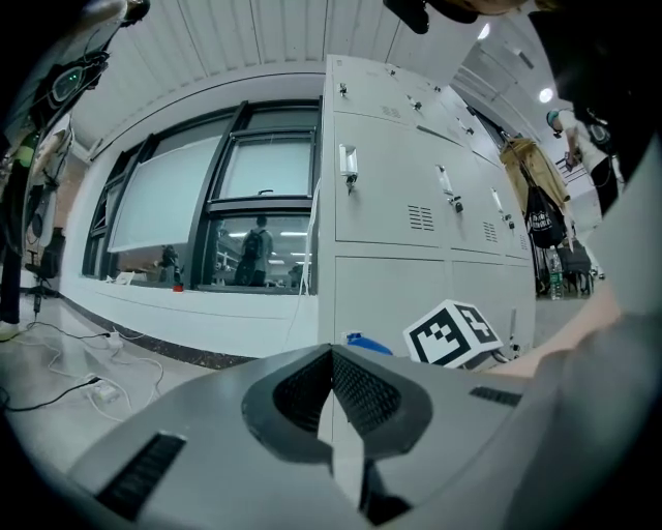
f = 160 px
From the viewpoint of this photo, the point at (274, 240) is 1127 millimetres away.
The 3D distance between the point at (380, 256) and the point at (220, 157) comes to 1670 millimetres.
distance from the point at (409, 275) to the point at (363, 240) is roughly 124 millimetres
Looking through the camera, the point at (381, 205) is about 334 millimetres away.
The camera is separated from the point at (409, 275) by 314 millimetres.
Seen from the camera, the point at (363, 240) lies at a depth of 317 millimetres.
